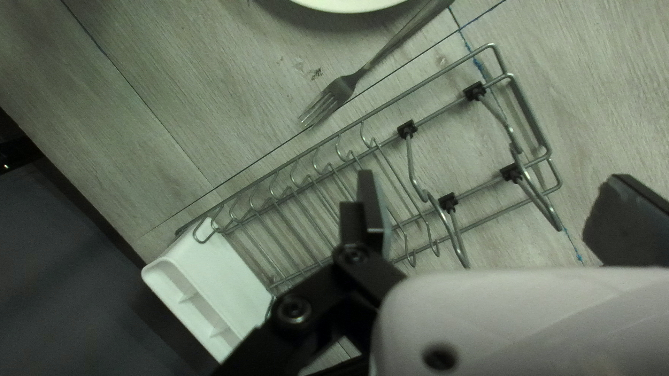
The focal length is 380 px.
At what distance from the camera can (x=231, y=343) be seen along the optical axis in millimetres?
418

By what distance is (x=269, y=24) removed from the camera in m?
0.36

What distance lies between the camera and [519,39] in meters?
0.33

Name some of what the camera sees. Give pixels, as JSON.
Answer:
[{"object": "wire rack", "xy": [407, 128]}]

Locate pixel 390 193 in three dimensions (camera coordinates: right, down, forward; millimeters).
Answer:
(63, 6, 409)

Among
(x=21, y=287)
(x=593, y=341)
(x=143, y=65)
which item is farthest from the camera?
(x=21, y=287)

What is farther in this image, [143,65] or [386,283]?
[143,65]

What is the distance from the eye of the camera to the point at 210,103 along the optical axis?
0.40 m

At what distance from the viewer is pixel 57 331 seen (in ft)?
1.39

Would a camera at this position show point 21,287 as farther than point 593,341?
Yes

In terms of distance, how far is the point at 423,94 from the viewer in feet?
1.19

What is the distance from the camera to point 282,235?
0.45 m

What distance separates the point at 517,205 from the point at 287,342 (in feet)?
1.19

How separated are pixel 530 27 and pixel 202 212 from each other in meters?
0.39

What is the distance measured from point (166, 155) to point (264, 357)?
39.2cm

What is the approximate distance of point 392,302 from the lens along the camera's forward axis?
0.253 feet

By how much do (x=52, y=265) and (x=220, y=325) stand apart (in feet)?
0.76

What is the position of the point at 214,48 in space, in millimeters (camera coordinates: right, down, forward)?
(-116, -139, 373)
